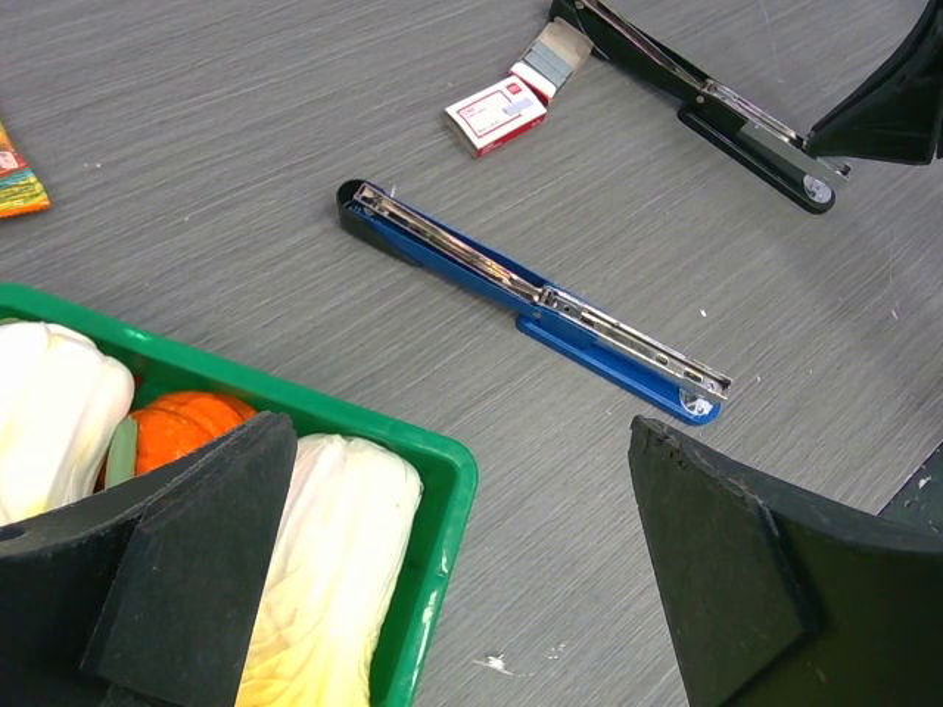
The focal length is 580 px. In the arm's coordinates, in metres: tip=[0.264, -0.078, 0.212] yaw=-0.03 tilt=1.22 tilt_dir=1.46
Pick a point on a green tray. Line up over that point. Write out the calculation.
Green tray: pixel (165, 367)
Spot straight below the gripper: (400, 485)
Gap right in the image ≈ -0.111 m
Gap up in the image ≈ 0.054 m
Image right, in the arm's axes = (cos(yaw), sin(yaw)) = (cos(-0.03), sin(-0.03)) = (1.000, -0.030)
Image up, in the arm's axes = (-sin(yaw), cos(yaw)) = (0.030, 1.000)
Move = gap right · image right + gap up · image up = -0.111 · (1.000, -0.030) + 0.054 · (0.030, 1.000) = (-0.109, 0.057) m
New position = tip + move = (0.264, -0.078) + (-0.109, 0.057) = (0.155, -0.021) m
Length of the move = √((-0.109)² + 0.057²) = 0.123 m
Lined up before moving (within 0.02 m)? 0.123 ≥ 0.02, so no
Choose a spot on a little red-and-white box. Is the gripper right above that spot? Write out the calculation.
Little red-and-white box: pixel (503, 111)
Spot straight below the gripper: (400, 485)
Gap right in the image ≈ 0.071 m
Gap up in the image ≈ 0.274 m
Image right, in the arm's axes = (cos(yaw), sin(yaw)) = (cos(-0.03), sin(-0.03)) = (1.000, -0.030)
Image up, in the arm's axes = (-sin(yaw), cos(yaw)) = (0.030, 1.000)
Move = gap right · image right + gap up · image up = 0.071 · (1.000, -0.030) + 0.274 · (0.030, 1.000) = (0.079, 0.272) m
New position = tip + move = (0.264, -0.078) + (0.079, 0.272) = (0.343, 0.194) m
Length of the move = √(0.079² + 0.272²) = 0.283 m
Lined up (within 0.02 m)? 0.283 ≥ 0.02, so no
